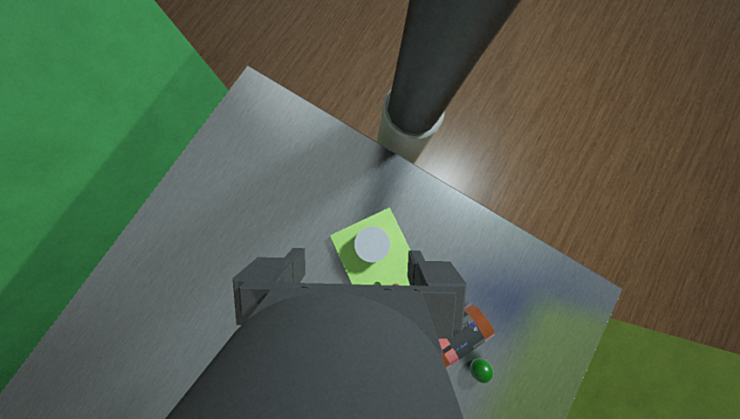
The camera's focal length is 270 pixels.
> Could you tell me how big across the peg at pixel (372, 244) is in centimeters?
4.5 centimetres
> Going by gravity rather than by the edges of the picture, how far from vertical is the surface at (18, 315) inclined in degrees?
0°
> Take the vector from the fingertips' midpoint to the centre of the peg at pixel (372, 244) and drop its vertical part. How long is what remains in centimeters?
2.3 centimetres
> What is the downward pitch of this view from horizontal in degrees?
82°
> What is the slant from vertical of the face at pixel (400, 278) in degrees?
90°
